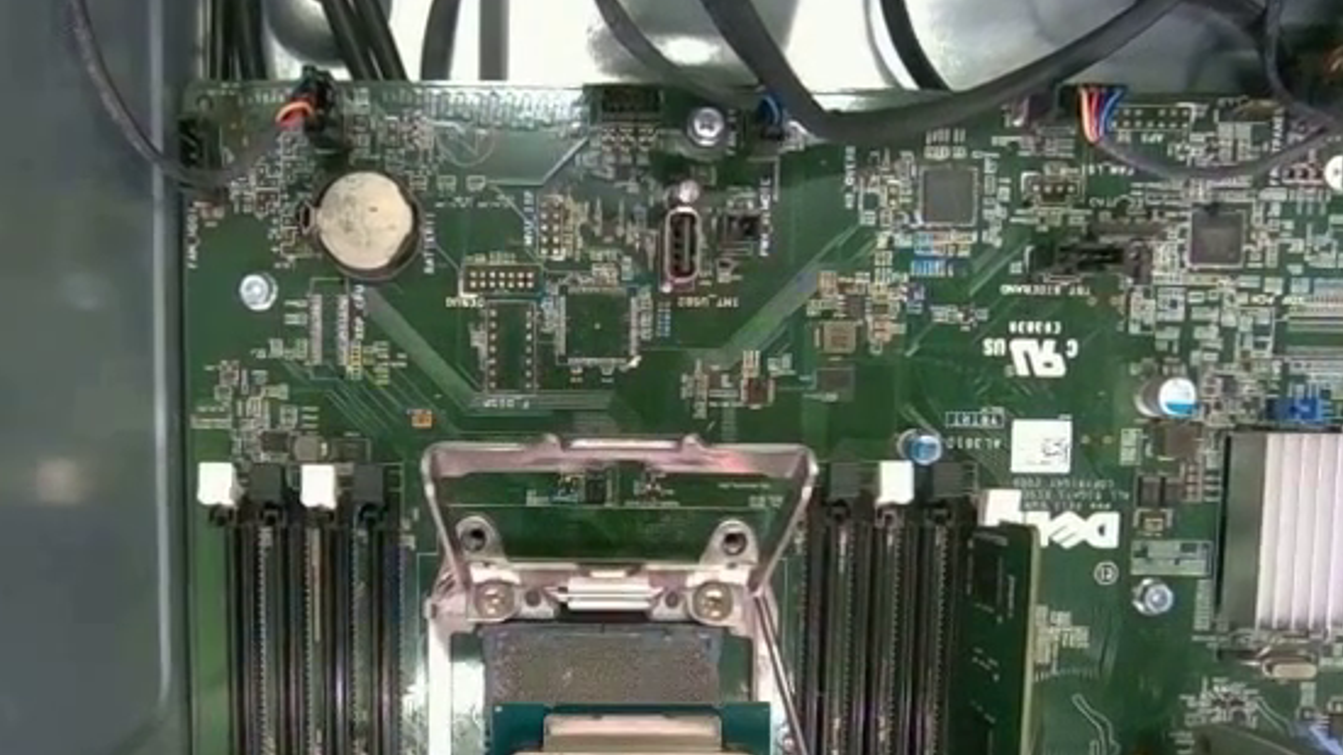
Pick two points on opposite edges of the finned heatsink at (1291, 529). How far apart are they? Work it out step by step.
Actual size ~ 4.1 cm
Endpoints: (1291, 434), (1291, 632)
Size in pixels = 632 - 434 = 198 px
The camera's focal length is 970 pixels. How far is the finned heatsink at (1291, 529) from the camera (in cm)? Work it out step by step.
Distance from the camera = focal length * actual size / size in pixels = 970 * 4.1 / 198 = 20.1 cm
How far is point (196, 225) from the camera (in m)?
0.205
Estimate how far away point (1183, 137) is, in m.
0.204
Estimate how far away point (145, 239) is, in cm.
19.4
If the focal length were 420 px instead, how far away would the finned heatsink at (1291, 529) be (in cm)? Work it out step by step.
Distance from the camera = focal length * actual size / size in pixels = 420 * 4.1 / 198 = 8.7 cm
